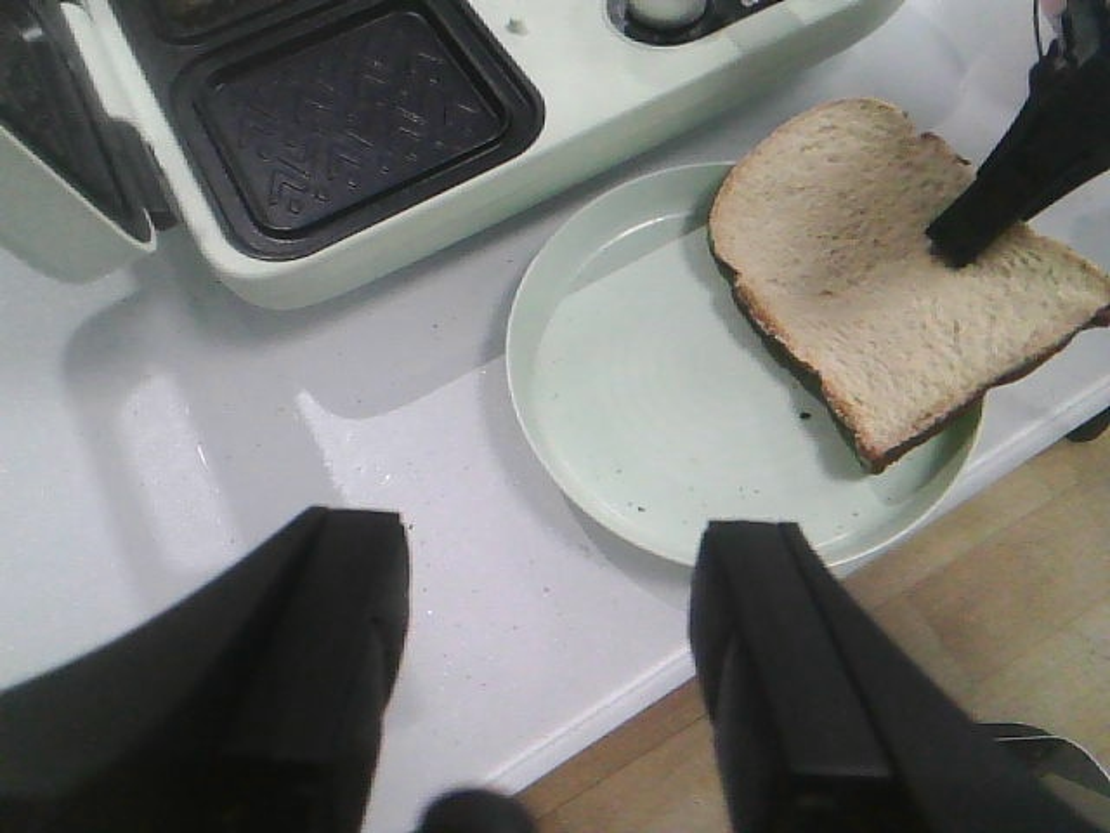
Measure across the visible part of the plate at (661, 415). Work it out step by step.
Actual size ~ 17.8 cm
Edge pixels: (552, 236), (876, 553)
Apparent size = sqrt((876 - 552)**2 + (553 - 236)**2) = 453 px
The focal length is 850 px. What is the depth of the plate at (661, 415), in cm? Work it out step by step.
Depth = focal length * actual size / apparent size = 850 * 17.8 / 453 = 33.4 cm
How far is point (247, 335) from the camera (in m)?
0.37
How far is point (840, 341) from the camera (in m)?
0.33
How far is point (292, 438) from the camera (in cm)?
35.0
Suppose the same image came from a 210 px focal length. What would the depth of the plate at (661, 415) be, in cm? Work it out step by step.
Depth = focal length * actual size / apparent size = 210 * 17.8 / 453 = 8.3 cm
